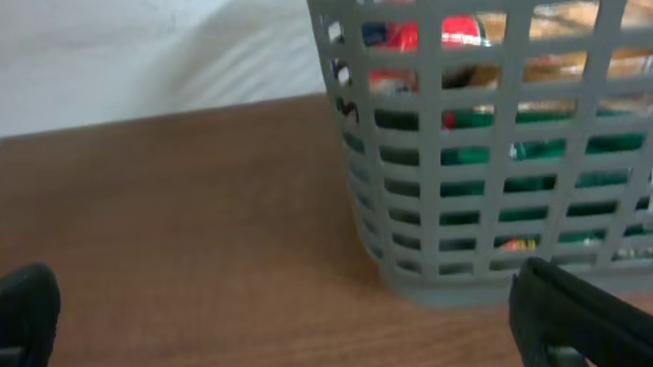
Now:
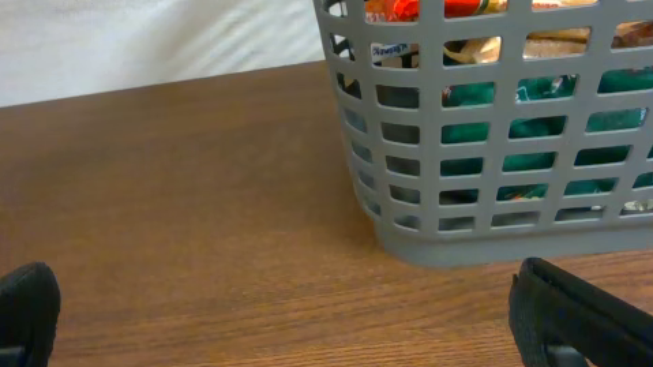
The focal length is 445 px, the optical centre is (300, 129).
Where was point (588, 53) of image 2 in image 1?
[576, 122]
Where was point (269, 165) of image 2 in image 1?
[274, 201]
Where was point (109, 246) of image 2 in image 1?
[120, 282]
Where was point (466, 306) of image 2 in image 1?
[466, 348]
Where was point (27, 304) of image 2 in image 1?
on the gripper
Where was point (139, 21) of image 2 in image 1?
[148, 54]
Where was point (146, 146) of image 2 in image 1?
[155, 179]
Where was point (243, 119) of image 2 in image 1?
[249, 152]
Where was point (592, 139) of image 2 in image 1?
[582, 196]
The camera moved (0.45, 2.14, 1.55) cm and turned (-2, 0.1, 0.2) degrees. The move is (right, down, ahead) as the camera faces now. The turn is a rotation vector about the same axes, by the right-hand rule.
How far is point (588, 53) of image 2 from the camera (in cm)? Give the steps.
Match in image 1: (576, 122)
Lens distortion: small
With the camera's turn undone = (576, 122) rotated by (2, -0.1, -0.2) degrees = (575, 106)
Shift in y = 106 - 53 = 53 px
Pixels from centre = 106 - 129 = -23 px
Depth = (focal length * move down - pixels from centre * move ahead) / shift = (445 * 2.14 - (-23) * 1.55) / 53 = (952.3 - (-35.65)) / 53 = 987.95 / 53 = 18.6 cm
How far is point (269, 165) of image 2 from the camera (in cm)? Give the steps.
Match in image 1: (274, 201)
Lens distortion: small
With the camera's turn undone = (274, 201) rotated by (2, -0.1, -0.2) degrees = (274, 185)
Shift in y = 185 - 165 = 20 px
Pixels from centre = 185 - 129 = 56 px
Depth = (focal length * move down - pixels from centre * move ahead) / shift = (445 * 2.14 - 56 * 1.55) / 20 = (952.3 - 86.8) / 20 = 865.5 / 20 = 43.3 cm
